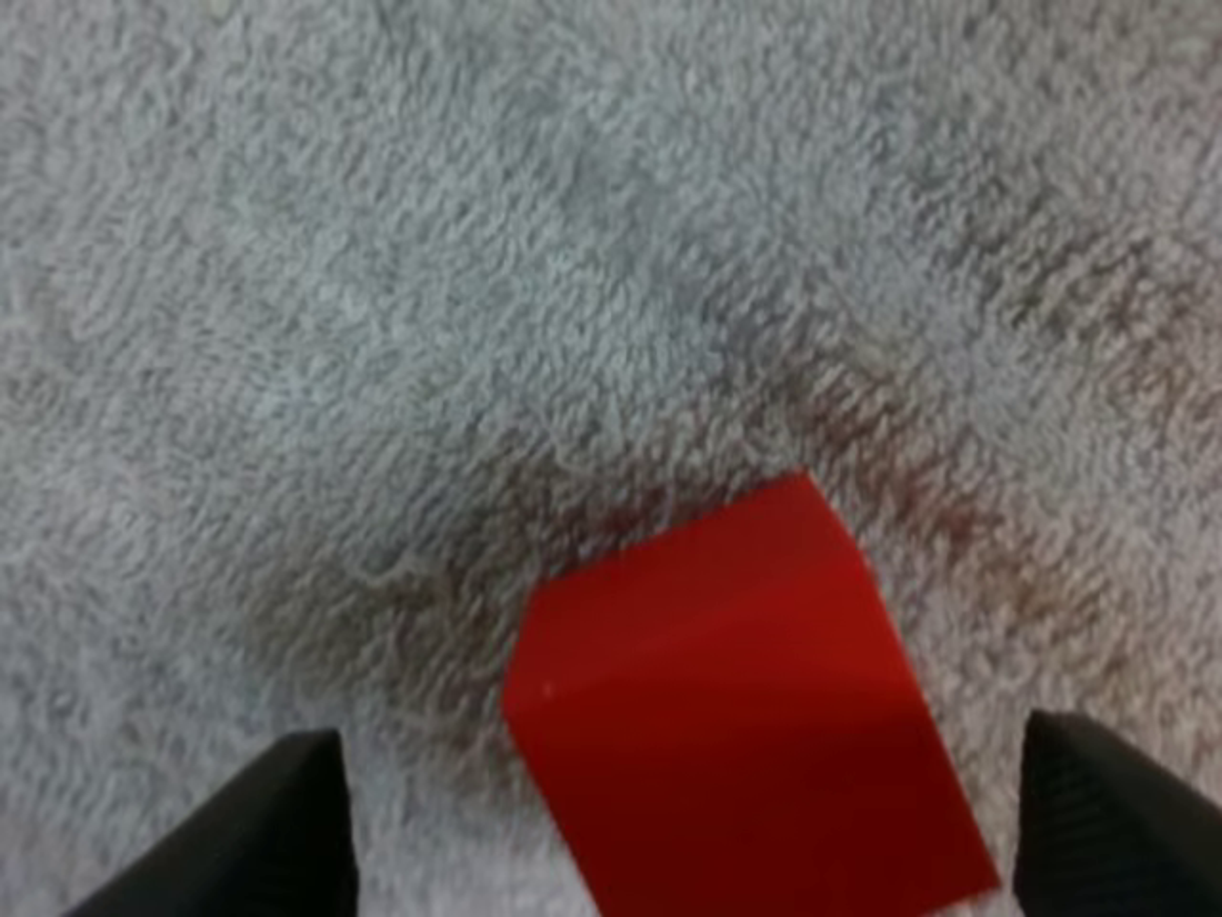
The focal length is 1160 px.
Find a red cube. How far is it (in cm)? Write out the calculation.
Pixel: (722, 730)
Edge pixels: (560, 828), (911, 673)
Apparent size = √((911 − 560)² + (828 − 673)²) = 384 px
Actual size ≈ 3.6 cm
Distance = focal length × actual size ÷ apparent size = 1160 × 3.6 ÷ 384 = 10.9 cm
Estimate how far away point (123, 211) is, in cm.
12.9
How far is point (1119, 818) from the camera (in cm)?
8.9
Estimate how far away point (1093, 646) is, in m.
0.14
